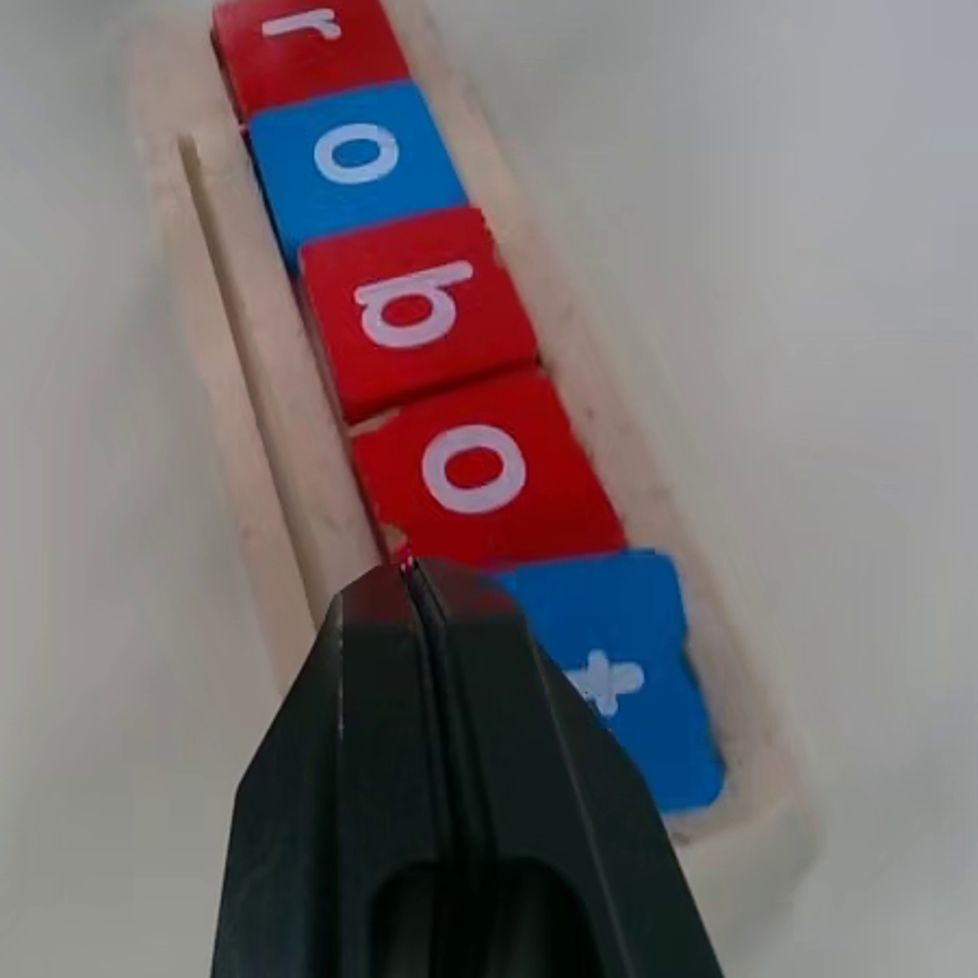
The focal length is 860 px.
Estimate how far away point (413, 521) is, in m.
0.117
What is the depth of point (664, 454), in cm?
12.8
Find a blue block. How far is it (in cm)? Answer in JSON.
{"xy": [350, 161], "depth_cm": 14.4}
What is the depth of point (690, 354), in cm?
13.5
